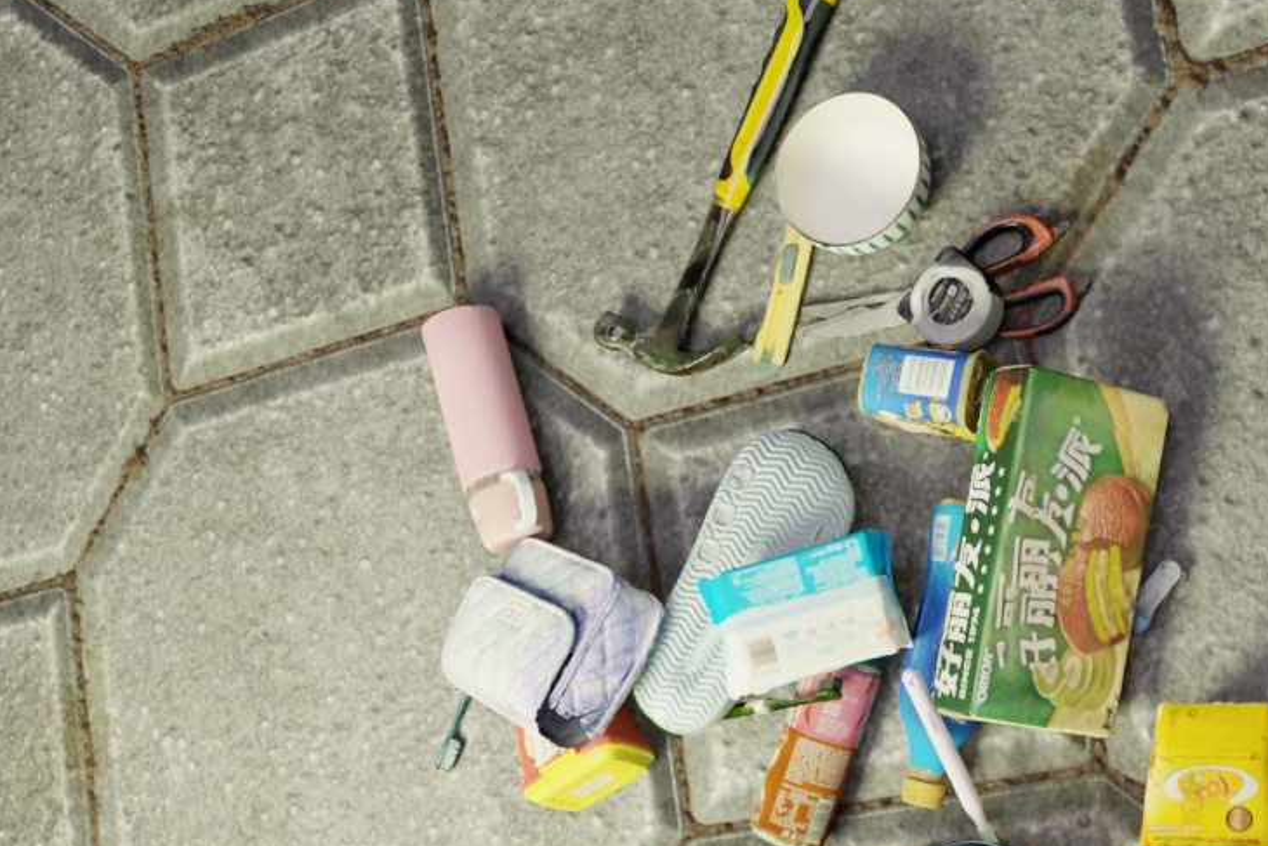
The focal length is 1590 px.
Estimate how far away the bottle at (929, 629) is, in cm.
113.7
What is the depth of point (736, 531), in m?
1.158
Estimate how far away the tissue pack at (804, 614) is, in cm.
111.8
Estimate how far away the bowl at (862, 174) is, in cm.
118.8
